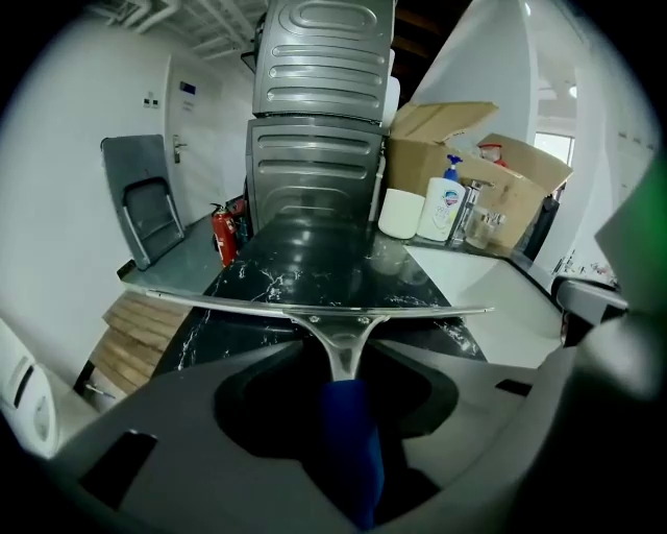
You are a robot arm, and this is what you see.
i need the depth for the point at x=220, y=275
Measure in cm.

17.0

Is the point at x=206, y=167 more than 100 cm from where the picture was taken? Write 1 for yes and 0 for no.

1

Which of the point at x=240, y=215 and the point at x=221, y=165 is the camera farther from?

point at x=221, y=165

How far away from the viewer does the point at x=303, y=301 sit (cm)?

15.5

